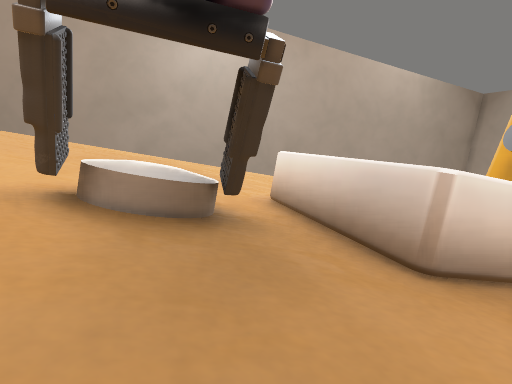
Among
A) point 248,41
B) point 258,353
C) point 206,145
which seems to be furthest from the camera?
point 206,145

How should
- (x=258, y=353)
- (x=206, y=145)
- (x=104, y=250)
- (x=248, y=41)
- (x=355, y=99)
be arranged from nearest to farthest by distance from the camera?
(x=258, y=353), (x=104, y=250), (x=248, y=41), (x=206, y=145), (x=355, y=99)

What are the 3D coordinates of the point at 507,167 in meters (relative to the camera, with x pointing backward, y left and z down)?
(-0.463, -0.328, -0.032)

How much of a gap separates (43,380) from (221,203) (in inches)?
9.49

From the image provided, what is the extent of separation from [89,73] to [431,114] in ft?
7.776

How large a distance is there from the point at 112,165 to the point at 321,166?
15.9 centimetres

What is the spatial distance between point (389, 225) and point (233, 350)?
0.482ft

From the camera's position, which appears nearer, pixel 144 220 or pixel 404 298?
pixel 404 298

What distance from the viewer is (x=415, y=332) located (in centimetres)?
10.8

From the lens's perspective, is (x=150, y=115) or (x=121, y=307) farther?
(x=150, y=115)

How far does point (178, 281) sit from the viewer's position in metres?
0.114

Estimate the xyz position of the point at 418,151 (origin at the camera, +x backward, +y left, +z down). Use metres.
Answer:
(-2.703, -1.239, -0.309)

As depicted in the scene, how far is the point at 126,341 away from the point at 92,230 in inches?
3.54

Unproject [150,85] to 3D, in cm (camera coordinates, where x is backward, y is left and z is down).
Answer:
(-208.6, 62.1, -62.6)

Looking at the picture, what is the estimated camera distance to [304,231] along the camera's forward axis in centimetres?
24.1

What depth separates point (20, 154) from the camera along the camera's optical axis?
15.49 inches

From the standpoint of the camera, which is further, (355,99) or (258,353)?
(355,99)

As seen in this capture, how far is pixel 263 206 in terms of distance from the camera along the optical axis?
1.080 ft

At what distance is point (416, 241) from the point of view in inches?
7.12

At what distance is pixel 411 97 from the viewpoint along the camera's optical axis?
2.615 meters

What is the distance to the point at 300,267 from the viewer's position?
0.508ft

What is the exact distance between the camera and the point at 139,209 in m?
0.201
